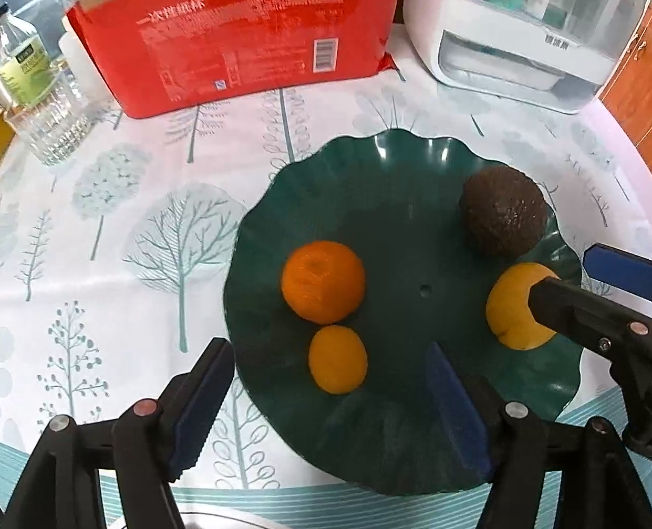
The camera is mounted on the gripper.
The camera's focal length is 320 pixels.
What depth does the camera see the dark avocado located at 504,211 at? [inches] approx. 6.7 inches
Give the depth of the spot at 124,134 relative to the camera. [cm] approx. 26.3 centimeters
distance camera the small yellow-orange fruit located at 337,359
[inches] approx. 6.1 inches
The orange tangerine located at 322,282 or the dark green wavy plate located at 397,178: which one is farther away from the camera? the dark green wavy plate
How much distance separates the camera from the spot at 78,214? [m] approx. 0.223 meters
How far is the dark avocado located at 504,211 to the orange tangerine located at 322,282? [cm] approx. 11.5 centimeters
